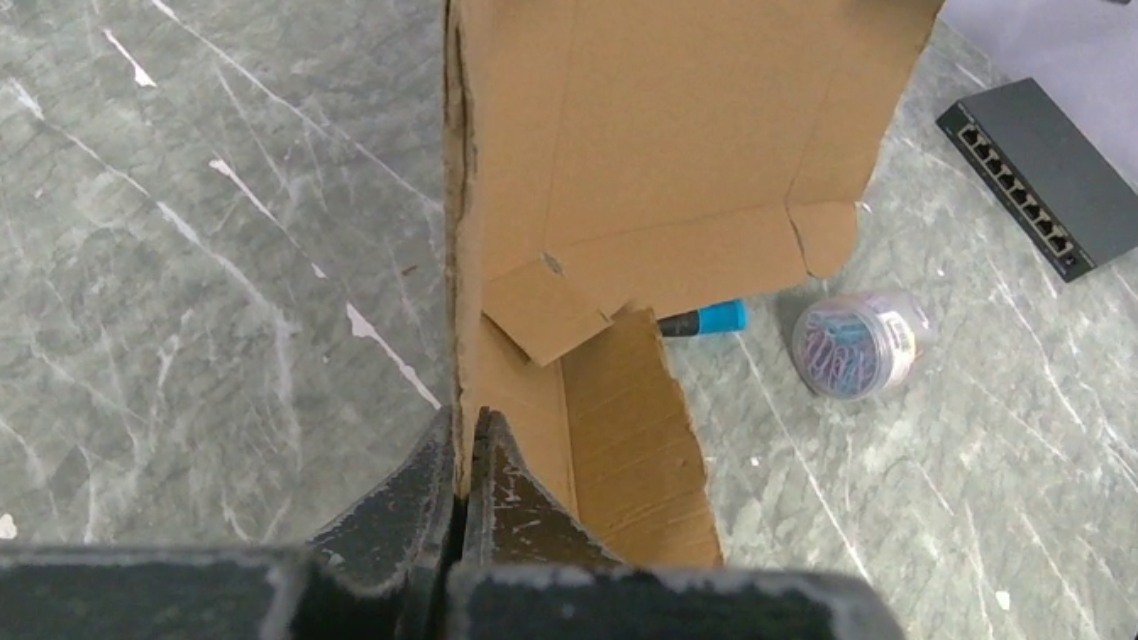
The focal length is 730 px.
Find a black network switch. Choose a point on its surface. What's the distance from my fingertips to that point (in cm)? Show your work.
Where the fingertips would meet: pixel (476, 422), depth: about 14.9 cm
Black network switch: pixel (1052, 175), depth: about 54.7 cm
Ahead = object depth - fingertip depth = 54.7 - 14.9 = 39.8 cm
Right of the fingertips: about 42.0 cm
Down from the fingertips: about -14.0 cm
Straight-line distance = sqrt(ahead^2 + right^2 + down^2) = sqrt(39.8^2 + 42.0^2 + (-14.0)^2) = 59.5 cm
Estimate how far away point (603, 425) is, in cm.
35.6
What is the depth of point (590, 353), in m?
0.39
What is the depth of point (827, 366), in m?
0.42
